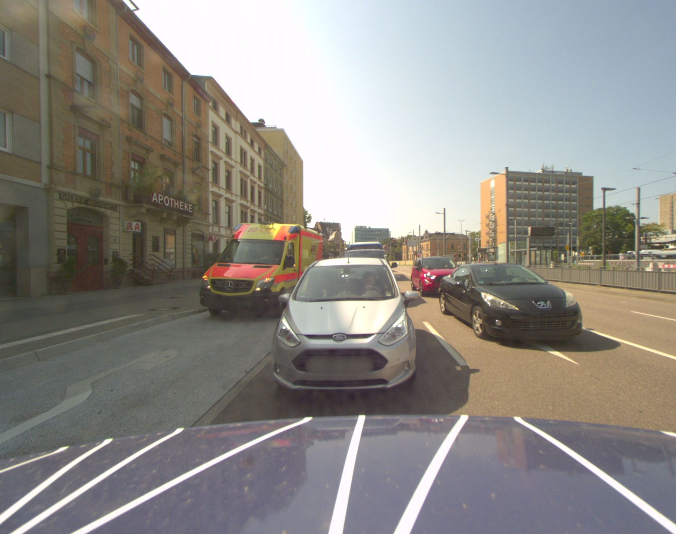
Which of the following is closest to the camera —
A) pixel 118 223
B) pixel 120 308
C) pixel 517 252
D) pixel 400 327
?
pixel 400 327

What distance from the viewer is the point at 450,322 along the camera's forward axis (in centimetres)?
760

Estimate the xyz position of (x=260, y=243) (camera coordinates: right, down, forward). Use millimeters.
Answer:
(-2150, -680, 8866)

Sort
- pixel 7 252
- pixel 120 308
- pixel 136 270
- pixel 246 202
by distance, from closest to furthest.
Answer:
pixel 120 308
pixel 7 252
pixel 136 270
pixel 246 202

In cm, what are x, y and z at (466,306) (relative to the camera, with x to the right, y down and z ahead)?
(258, 78, 582)

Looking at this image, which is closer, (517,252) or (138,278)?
(138,278)

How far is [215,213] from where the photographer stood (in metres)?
28.6

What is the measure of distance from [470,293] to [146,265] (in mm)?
17561

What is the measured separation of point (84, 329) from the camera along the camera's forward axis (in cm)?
697

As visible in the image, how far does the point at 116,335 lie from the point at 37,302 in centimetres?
964

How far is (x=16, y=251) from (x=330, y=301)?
1477 centimetres

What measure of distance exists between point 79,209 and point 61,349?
13.1m

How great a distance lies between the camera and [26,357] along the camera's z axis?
4981 millimetres

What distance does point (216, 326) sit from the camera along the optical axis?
25.3ft

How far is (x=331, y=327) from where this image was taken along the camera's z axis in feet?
11.3

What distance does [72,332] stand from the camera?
6.74 m

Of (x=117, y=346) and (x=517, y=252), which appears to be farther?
(x=517, y=252)

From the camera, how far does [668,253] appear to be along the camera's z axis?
4582cm

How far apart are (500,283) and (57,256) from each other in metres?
17.2

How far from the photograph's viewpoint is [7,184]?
12367 mm

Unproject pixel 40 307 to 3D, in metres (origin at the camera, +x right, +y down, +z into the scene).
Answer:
(-9.95, 1.37, 11.17)

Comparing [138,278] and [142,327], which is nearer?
[142,327]

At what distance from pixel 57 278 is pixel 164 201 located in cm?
715
